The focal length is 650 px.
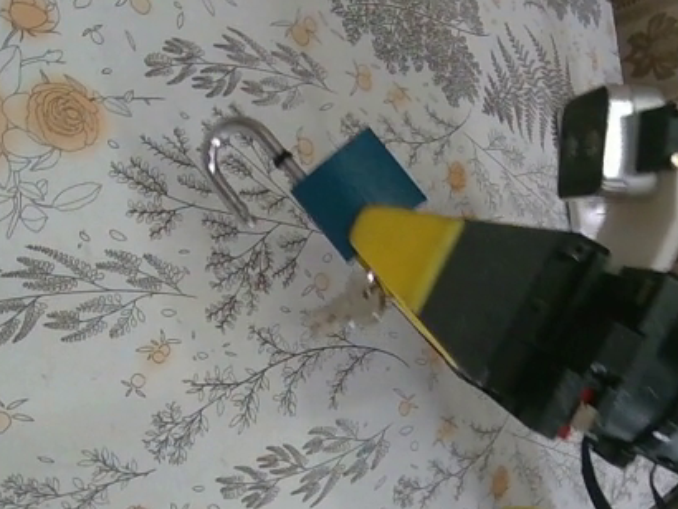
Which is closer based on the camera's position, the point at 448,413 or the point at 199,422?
the point at 199,422

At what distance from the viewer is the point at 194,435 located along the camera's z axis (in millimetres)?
267

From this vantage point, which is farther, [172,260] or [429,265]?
[172,260]

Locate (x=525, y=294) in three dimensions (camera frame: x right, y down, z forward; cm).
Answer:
(6.3, 1.4, 21.4)

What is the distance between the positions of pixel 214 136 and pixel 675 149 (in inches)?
7.45

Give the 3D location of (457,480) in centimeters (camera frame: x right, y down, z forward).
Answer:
(7.2, 13.7, 37.9)

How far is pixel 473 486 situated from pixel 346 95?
0.247 meters

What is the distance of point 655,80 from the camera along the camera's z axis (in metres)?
0.682

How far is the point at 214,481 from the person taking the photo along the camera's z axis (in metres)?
0.269

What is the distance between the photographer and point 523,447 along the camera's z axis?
1.421 feet

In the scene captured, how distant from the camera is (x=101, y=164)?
26.1 centimetres

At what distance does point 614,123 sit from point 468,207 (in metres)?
0.197

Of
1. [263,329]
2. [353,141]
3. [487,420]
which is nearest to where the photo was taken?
[353,141]

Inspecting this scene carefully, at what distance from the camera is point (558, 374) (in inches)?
8.13

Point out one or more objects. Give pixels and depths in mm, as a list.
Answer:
- shackle (238, 166): 306 mm

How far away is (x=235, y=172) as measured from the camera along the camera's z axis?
0.305m

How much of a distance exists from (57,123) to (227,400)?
13.1cm

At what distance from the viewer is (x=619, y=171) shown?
23.3 centimetres
